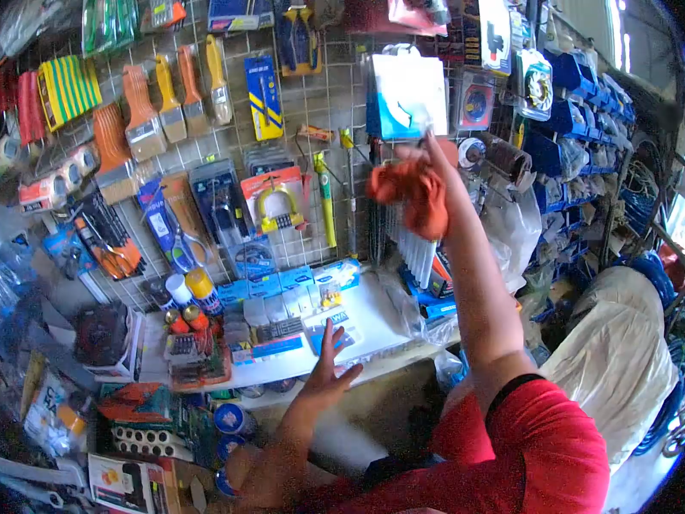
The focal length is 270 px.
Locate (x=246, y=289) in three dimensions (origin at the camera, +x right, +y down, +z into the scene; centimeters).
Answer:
(-27.4, 9.4, 71.8)

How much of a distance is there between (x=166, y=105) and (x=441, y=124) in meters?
0.49

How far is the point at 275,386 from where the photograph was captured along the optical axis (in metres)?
0.88

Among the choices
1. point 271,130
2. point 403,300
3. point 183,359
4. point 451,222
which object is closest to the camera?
point 451,222

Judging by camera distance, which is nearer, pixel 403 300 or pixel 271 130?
pixel 271 130

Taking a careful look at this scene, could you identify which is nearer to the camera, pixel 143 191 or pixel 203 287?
pixel 143 191

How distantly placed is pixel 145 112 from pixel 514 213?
37.67 inches

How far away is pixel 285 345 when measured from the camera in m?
0.70

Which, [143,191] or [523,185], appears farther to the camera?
[523,185]

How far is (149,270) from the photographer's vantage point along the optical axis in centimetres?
64.5

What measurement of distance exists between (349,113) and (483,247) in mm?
415

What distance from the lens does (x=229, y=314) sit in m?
0.70

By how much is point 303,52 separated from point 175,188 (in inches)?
15.36

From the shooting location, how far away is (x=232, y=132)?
1.629 feet

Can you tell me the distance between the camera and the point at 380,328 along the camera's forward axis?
0.73 m

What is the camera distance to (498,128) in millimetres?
668

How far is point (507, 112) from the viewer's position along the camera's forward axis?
0.61 meters

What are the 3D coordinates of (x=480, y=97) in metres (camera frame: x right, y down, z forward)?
(0.383, -0.429, 0.552)

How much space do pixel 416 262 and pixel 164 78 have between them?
29.25 inches

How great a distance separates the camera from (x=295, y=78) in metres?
0.44

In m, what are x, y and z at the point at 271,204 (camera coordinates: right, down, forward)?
(-0.133, -0.099, 0.482)

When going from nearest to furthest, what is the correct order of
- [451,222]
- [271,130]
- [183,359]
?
[451,222] → [271,130] → [183,359]

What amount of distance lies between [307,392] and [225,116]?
0.52 metres
